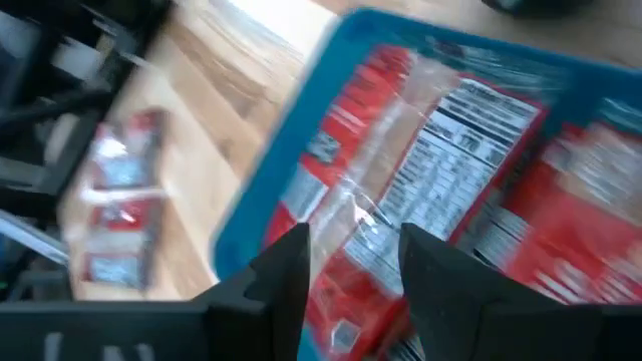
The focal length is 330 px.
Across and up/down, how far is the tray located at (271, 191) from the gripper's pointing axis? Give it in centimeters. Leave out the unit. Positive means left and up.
(4.9, -3.5)

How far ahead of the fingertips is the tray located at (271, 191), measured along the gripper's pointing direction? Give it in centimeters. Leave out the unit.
12.8

